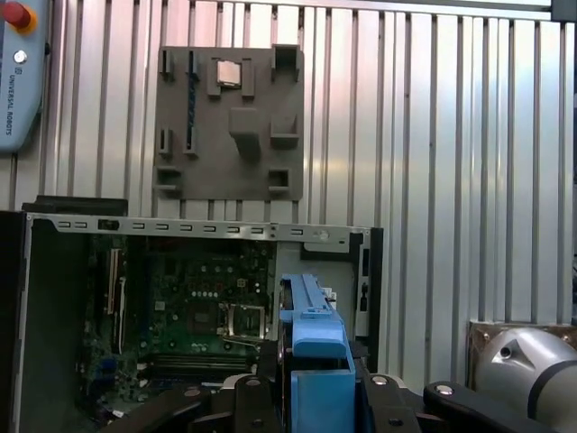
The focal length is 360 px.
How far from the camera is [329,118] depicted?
52.2cm

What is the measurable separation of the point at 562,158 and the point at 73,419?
77.5 cm

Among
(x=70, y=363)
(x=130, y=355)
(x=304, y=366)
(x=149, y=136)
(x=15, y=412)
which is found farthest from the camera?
(x=149, y=136)

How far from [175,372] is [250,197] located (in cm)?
25.5

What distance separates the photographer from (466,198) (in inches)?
20.73

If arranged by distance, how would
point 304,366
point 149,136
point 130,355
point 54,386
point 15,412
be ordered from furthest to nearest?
point 149,136, point 130,355, point 54,386, point 15,412, point 304,366

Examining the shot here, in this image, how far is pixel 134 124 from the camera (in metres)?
0.509

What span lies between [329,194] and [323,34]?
0.237 metres

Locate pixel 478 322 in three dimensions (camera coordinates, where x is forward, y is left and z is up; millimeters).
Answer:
(515, -279, -148)

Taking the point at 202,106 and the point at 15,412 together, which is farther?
the point at 202,106

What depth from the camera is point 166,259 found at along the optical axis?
48.4 cm

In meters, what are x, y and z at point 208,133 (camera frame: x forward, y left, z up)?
(0.503, 0.109, 0.123)

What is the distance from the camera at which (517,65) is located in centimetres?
53.7

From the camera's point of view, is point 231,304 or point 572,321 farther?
point 572,321

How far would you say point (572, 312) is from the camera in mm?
528

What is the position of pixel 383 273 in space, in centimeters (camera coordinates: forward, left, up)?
(51.8, -14.1, -7.7)

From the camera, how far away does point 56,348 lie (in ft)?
1.320

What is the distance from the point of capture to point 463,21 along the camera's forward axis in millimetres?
535

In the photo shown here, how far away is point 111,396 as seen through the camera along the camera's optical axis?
1.537 feet

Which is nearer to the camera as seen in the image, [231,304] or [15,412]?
[15,412]

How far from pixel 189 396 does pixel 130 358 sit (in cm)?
43.7

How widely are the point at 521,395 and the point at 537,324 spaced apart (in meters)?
0.130

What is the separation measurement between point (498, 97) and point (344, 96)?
0.766ft
